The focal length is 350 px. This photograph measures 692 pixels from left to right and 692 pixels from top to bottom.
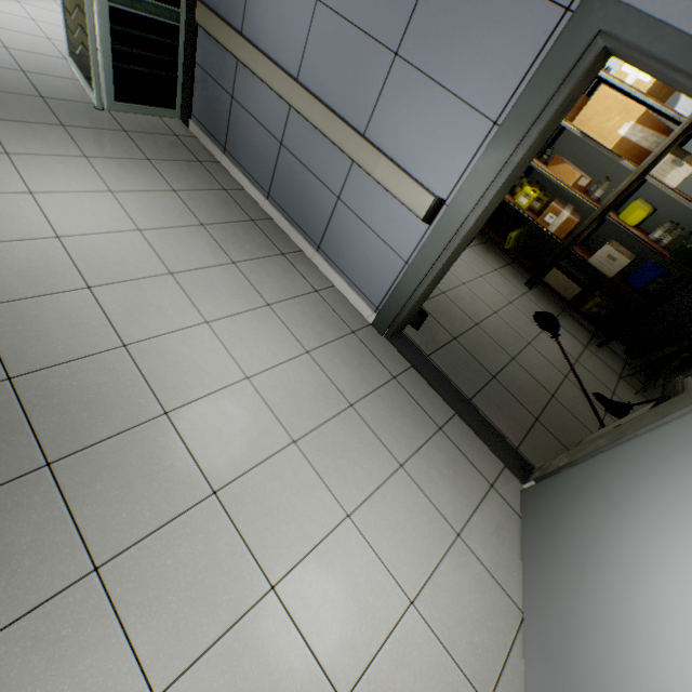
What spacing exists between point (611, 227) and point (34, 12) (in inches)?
309

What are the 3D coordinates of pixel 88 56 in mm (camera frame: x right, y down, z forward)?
(-2459, -2758, 3299)

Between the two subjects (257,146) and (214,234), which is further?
(257,146)

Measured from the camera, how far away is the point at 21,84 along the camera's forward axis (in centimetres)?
321

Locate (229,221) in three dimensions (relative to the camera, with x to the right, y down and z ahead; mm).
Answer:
(-1054, -1132, 3137)

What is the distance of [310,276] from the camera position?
3090mm

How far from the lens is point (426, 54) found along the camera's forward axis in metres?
2.04

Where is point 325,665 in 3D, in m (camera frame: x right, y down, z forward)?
(-0.08, 1.33, 1.44)

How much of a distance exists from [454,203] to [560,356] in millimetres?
2723

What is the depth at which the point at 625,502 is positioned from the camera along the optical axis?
1.70 meters

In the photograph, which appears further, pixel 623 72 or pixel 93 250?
pixel 623 72

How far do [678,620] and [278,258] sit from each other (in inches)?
123

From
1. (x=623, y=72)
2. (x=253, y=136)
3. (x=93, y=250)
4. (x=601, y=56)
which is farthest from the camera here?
(x=623, y=72)

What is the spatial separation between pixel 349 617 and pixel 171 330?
1843 millimetres

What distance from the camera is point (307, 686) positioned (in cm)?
138

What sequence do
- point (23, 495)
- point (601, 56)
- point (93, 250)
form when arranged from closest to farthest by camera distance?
point (23, 495), point (601, 56), point (93, 250)

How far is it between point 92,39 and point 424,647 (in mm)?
5083

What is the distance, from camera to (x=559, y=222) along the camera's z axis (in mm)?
4398

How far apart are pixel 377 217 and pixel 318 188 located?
2.21 feet

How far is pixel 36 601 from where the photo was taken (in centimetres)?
124

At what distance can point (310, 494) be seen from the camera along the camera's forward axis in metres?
1.87

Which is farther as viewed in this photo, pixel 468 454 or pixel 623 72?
pixel 623 72

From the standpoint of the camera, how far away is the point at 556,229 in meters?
4.45
